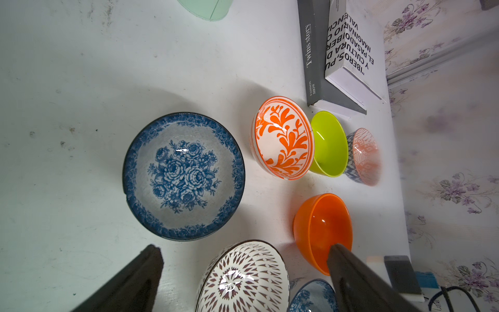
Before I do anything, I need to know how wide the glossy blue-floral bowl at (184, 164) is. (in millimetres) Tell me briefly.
The glossy blue-floral bowl at (184, 164) is roughly 118 millimetres across.
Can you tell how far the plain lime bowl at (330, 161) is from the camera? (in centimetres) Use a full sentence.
The distance from the camera to the plain lime bowl at (330, 161) is 34.6 centimetres.
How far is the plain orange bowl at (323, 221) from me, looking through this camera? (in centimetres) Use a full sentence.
The depth of the plain orange bowl at (323, 221) is 31.6 centimetres.
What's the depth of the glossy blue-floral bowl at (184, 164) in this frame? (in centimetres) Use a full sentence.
In this image, the depth of the glossy blue-floral bowl at (184, 164) is roughly 21.7 centimetres.
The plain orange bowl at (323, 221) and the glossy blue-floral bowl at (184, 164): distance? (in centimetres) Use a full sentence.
In the real scene, the plain orange bowl at (323, 221) and the glossy blue-floral bowl at (184, 164) are separated by 25.8 centimetres, point to point.
